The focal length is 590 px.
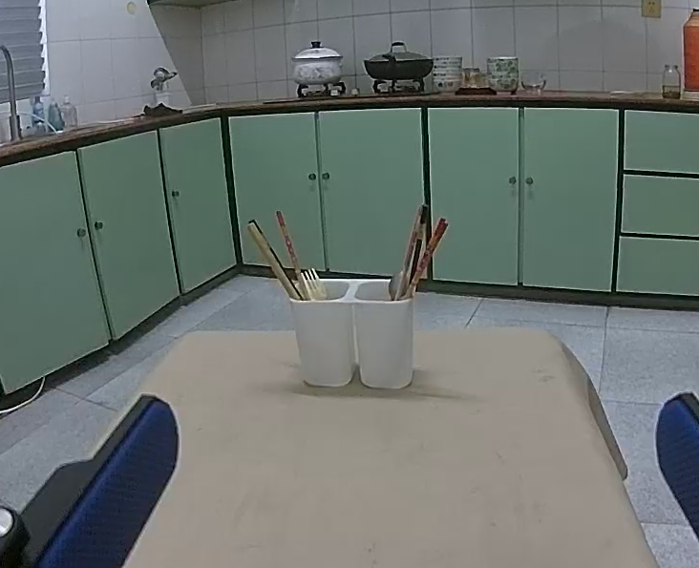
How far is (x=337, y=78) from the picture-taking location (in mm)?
2527

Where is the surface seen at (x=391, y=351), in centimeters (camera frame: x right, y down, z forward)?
(5.0, 8.4, 72.1)

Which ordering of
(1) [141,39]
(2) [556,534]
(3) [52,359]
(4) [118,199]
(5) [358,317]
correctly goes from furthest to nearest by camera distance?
(1) [141,39] → (4) [118,199] → (3) [52,359] → (5) [358,317] → (2) [556,534]

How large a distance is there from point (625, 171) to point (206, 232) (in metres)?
1.743

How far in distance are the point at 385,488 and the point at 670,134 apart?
5.814 feet

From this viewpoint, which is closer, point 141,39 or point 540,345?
point 540,345

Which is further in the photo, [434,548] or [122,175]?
[122,175]

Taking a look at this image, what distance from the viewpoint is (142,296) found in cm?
216.5

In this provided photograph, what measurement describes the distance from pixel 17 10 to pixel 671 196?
8.877ft

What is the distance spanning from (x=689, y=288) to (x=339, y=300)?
1.756 m

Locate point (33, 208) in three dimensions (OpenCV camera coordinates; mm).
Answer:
(-1016, -220, 1673)

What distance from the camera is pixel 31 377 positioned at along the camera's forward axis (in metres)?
1.724

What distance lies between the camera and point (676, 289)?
6.393 ft

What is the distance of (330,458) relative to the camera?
0.609 meters

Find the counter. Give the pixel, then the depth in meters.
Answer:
(358, 532), 0.499 meters

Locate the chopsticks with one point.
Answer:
(291,257)

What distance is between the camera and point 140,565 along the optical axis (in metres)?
0.462

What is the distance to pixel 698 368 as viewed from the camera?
5.201 ft

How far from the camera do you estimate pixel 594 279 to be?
6.820 ft

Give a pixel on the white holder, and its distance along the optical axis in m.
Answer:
[355, 342], 0.733 m
